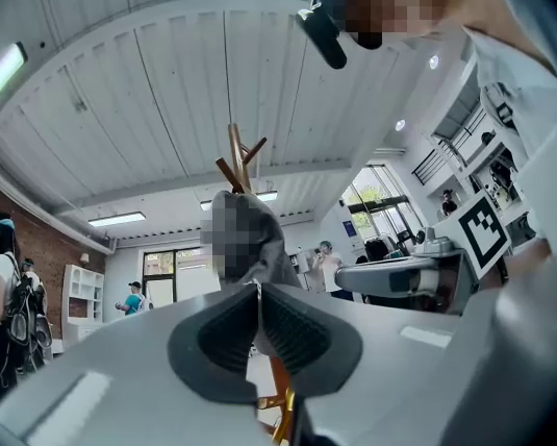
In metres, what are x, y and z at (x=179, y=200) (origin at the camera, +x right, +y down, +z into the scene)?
(-1.730, -0.371, 2.410)

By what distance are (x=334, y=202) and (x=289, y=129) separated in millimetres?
2162

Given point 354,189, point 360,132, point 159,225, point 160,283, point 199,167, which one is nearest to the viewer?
point 199,167

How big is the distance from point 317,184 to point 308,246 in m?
1.577

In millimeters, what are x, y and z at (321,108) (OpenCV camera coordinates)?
(548, -1343, 1591)

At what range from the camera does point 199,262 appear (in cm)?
365.8

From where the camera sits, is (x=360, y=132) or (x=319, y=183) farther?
(x=319, y=183)

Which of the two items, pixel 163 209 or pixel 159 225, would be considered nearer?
pixel 163 209

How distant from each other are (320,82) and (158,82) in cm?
159.9

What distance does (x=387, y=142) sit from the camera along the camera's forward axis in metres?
4.978

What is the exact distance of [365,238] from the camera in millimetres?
4437

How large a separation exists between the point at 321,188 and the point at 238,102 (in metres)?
2.497

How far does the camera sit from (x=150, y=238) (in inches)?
127.88

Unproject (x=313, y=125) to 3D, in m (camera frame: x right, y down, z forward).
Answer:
(0.485, -1.240, 1.800)

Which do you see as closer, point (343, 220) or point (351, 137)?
point (351, 137)

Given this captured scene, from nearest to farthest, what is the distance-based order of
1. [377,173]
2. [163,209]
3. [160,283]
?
[163,209] < [160,283] < [377,173]

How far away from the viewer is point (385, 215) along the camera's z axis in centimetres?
516.9

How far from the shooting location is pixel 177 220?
297.7cm

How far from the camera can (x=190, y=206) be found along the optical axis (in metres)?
2.664

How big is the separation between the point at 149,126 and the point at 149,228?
2.724m

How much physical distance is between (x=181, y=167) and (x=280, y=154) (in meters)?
1.401

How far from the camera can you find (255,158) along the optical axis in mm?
2057

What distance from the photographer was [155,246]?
333.9 centimetres
